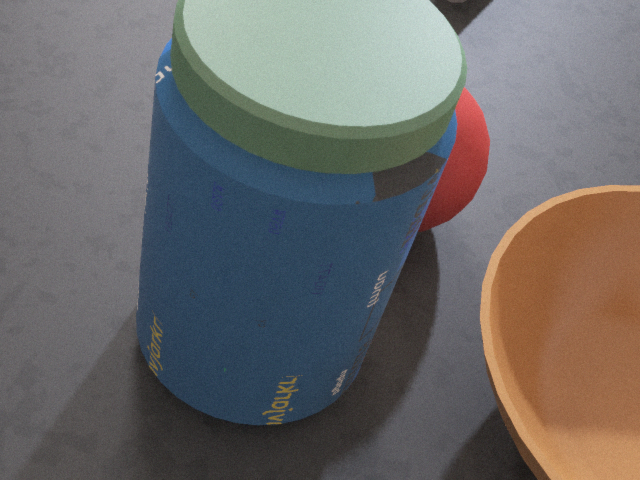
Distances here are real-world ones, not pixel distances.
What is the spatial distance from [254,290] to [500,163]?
0.20 metres

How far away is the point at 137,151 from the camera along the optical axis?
0.36 metres

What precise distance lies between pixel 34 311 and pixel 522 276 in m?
0.17

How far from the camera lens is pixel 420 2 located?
0.781ft

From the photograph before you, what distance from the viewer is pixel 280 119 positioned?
0.20 meters

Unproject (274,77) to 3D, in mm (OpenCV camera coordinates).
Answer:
(-10, -37, 206)

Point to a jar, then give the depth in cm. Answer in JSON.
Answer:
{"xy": [287, 193], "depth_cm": 21.0}

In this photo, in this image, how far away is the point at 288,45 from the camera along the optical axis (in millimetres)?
215

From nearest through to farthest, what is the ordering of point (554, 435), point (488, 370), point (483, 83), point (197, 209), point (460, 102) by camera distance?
point (197, 209) < point (488, 370) < point (554, 435) < point (460, 102) < point (483, 83)

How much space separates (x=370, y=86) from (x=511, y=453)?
0.501ft

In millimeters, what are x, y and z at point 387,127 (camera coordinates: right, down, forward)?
(15, -25, 203)

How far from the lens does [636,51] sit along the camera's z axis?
1.592 feet

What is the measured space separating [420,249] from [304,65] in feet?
0.53

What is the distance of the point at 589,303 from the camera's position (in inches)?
13.46

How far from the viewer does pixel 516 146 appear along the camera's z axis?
1.354ft

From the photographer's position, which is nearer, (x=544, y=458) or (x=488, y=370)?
(x=544, y=458)

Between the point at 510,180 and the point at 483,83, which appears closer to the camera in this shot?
the point at 510,180

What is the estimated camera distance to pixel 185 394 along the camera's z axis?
0.28 m
